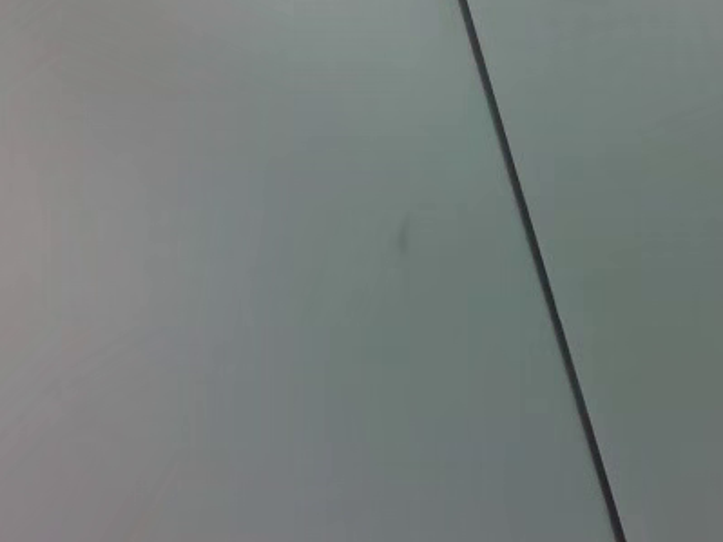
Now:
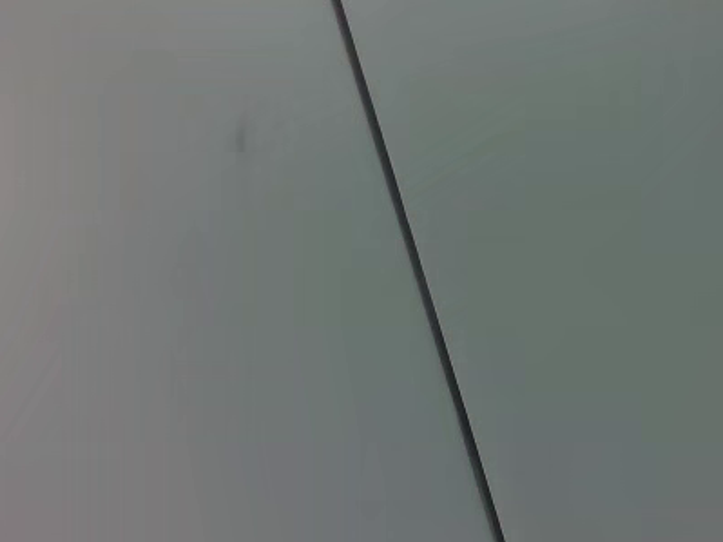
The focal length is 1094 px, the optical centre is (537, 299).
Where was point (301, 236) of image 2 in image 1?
[139, 128]
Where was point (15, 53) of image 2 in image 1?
out of view
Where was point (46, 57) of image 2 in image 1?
out of view
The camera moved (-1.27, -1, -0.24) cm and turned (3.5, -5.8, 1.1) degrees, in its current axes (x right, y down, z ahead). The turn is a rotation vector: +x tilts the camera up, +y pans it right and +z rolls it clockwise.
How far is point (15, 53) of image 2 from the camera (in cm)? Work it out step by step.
Same point in image 1: out of view, so can't triangulate
Depth: about 38.8 cm
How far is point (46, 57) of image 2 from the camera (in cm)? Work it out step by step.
Same point in image 1: out of view, so can't triangulate
Depth: about 38.7 cm
